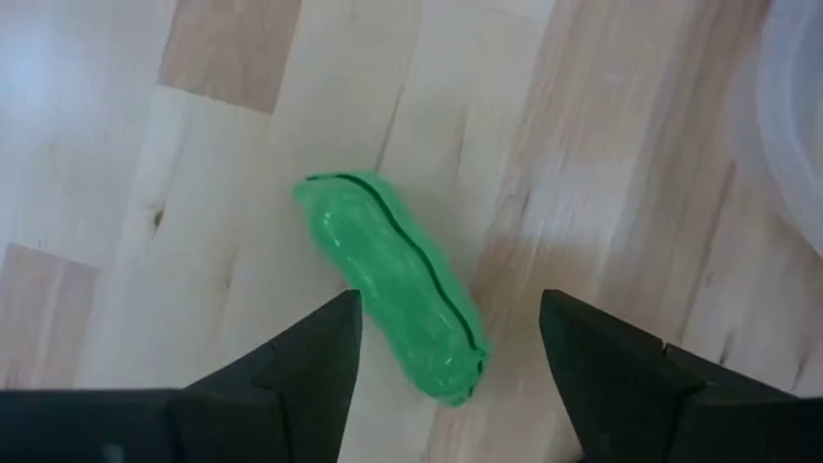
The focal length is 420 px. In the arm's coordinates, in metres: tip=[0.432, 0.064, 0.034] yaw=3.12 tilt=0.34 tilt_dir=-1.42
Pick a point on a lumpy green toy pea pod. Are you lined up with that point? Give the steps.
Lumpy green toy pea pod: pixel (390, 261)
Spot straight below the gripper: (451, 292)
Offset right in the picture ≈ -0.019 m
Offset up in the picture ≈ 0.010 m
Picture right, in the arm's axes = (cos(yaw), sin(yaw)) = (cos(3.12), sin(3.12)) = (-1.000, 0.022)
Picture up, in the arm's axes = (-sin(yaw), cos(yaw)) = (-0.022, -1.000)
Move = offset right · picture right + offset up · picture up = -0.019 · (-1.000, 0.022) + 0.010 · (-0.022, -1.000) = (0.019, -0.010) m
Target = tip + move = (0.432, 0.064) + (0.019, -0.010) = (0.451, 0.054) m
Length of the move = √(0.019² + (-0.010)²) = 0.021 m
Lined up (within 0.02 m)? 0.021 ≥ 0.02, so no
